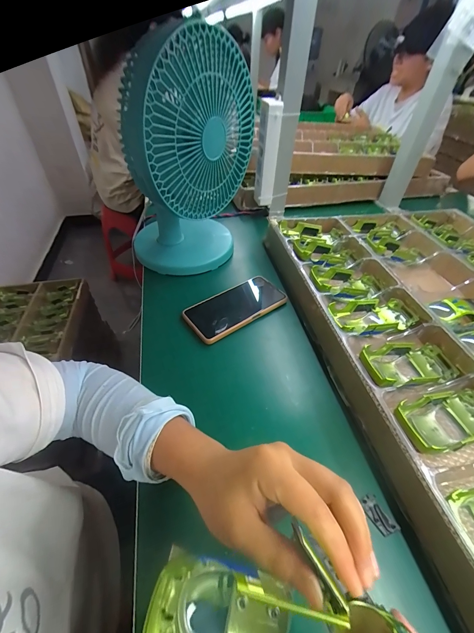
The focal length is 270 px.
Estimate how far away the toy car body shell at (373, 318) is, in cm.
41.1
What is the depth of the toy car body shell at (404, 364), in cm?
35.3
